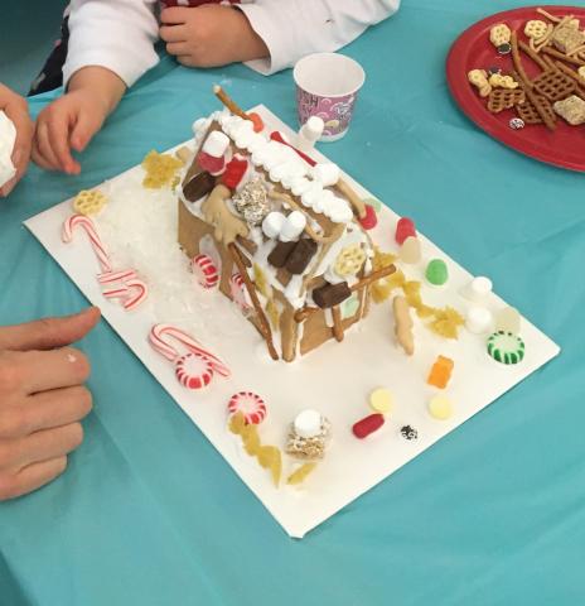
What depth would a depth sensor at the camera report for the pretzel stick near (255, 301)?
1) 752 mm
2) 437 mm
=> 1
What depth would a depth sensor at the camera report for the white paper cup?
1) 919 mm
2) 1391 mm
3) 2107 mm
4) 3191 mm
=> 1
What depth would a depth sensor at the camera report for the gingerbread house?
1) 714 mm
2) 1304 mm
3) 391 mm
=> 1
